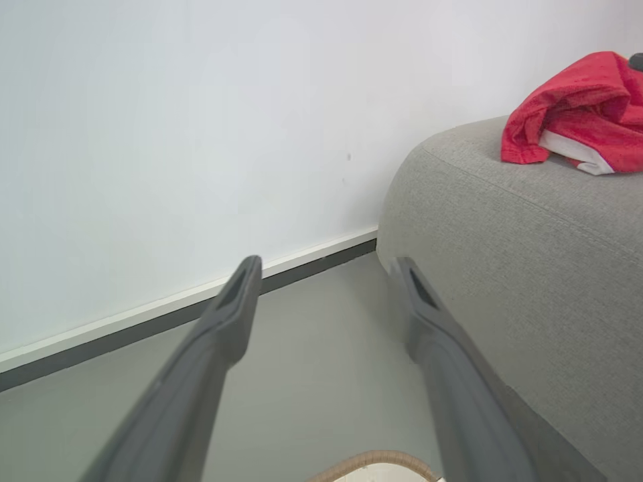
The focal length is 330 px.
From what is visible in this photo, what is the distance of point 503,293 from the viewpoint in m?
0.381

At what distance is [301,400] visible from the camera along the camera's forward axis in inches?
19.45

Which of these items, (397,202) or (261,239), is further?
(261,239)

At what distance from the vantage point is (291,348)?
567 mm

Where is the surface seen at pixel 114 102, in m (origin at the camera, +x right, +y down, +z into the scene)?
(-0.246, -0.166, 0.386)

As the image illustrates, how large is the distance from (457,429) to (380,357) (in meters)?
0.520

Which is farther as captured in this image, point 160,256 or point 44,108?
point 160,256

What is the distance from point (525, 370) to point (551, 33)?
764 mm

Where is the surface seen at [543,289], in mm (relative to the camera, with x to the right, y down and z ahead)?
(242, 53, 341)

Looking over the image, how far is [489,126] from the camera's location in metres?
0.484

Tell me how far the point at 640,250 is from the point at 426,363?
0.340m

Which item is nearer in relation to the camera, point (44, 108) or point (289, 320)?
point (44, 108)

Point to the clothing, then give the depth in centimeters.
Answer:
(591,114), 35.1 centimeters

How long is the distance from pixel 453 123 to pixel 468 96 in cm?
6.0

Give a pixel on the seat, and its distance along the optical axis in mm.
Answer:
(565, 254), 326 mm

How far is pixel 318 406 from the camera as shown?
0.488 meters

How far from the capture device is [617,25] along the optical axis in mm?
833

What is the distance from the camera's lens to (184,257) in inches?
21.20

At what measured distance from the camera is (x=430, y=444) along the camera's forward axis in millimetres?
441
